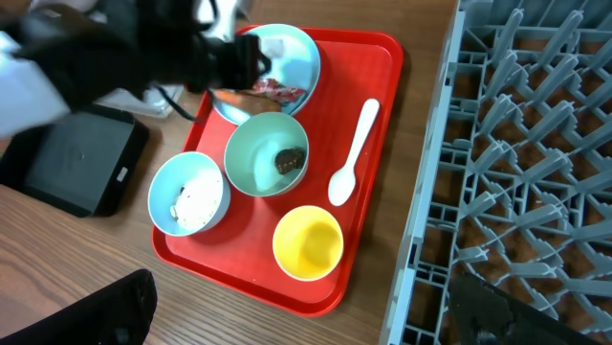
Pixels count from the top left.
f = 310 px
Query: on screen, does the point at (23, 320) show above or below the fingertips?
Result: below
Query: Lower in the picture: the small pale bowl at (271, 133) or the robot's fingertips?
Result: the robot's fingertips
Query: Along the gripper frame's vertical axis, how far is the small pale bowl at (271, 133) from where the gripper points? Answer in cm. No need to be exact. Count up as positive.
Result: -6
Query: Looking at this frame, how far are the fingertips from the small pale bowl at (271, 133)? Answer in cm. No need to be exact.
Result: 37
